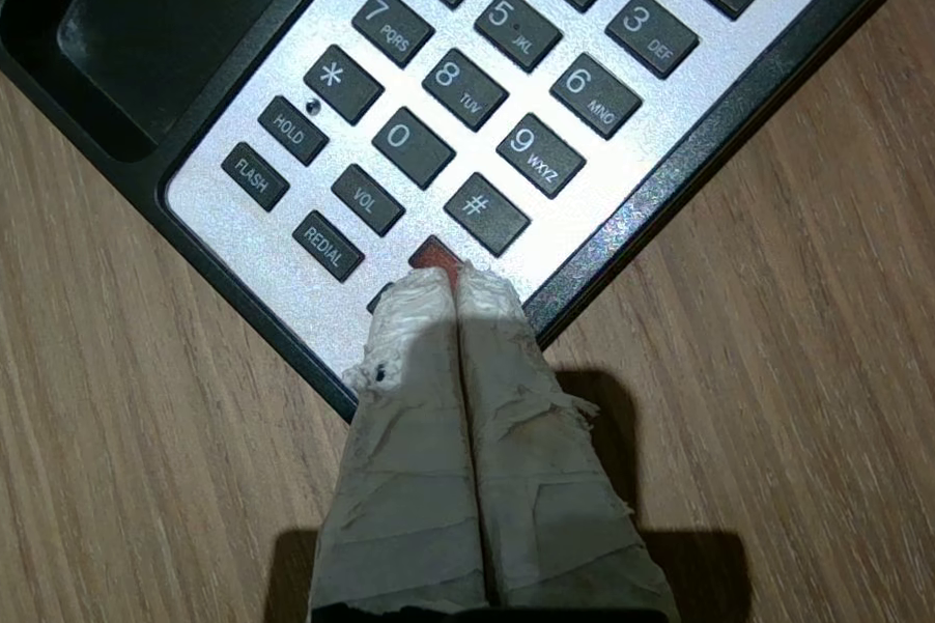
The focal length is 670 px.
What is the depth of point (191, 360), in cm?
17.7
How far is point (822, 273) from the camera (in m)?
0.160
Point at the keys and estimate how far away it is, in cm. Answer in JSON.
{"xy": [453, 89], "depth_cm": 13.2}
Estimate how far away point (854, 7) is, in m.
0.118
